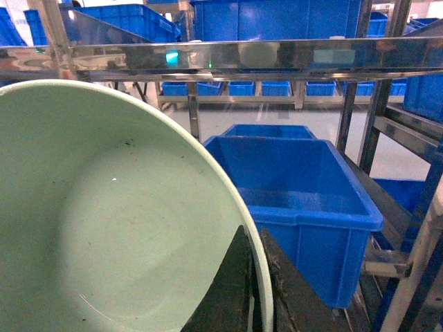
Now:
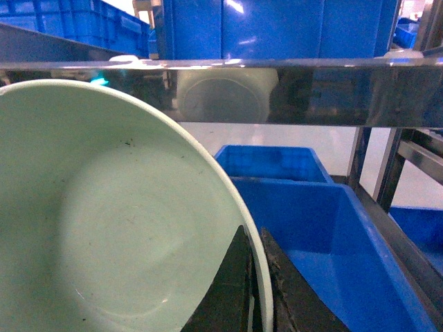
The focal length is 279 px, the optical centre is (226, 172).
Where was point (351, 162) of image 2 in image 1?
[338, 135]
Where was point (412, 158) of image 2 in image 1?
[386, 130]
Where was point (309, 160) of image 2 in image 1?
[303, 134]
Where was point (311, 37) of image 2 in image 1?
[302, 33]
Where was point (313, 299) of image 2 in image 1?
on the gripper
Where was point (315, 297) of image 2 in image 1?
on the gripper
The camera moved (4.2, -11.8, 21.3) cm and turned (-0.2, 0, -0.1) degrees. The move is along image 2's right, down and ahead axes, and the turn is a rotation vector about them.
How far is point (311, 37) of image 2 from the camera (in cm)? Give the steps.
Same point in image 1: (302, 33)
Lens distortion: small
With the camera's turn undone = (302, 33) rotated by (0.2, 0, 0.1) degrees = (302, 32)
Parallax in x = 302 - 311 = -9 px, too small to triangulate
Depth by eye: about 52.1 cm
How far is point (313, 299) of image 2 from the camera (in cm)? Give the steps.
Same point in image 1: it moves with the camera, so can't triangulate
Depth by eye: about 6.7 cm
